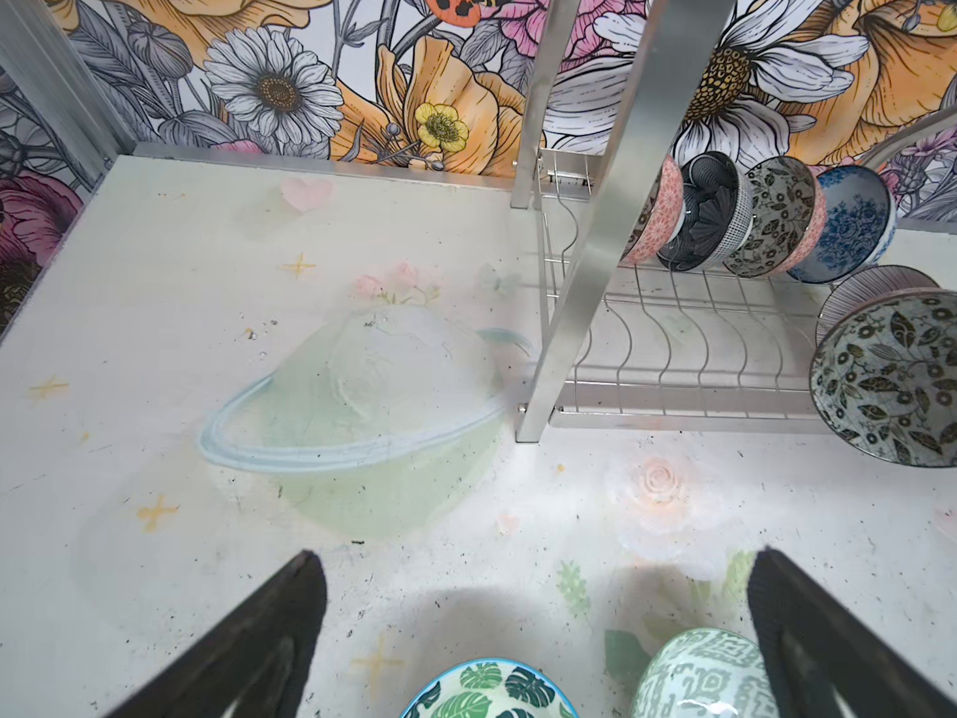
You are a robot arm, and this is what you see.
Q: With depth held fixed, what translation aligns the gripper with the floral bowl @ x=493, y=695?
A: 28 mm right, 229 mm up
B: 28 mm right, 229 mm down
C: 28 mm left, 229 mm up
D: 28 mm left, 229 mm down
A: D
Q: Say the depth of the floral bowl @ x=493, y=695.
A: 134 mm
B: 276 mm
A: B
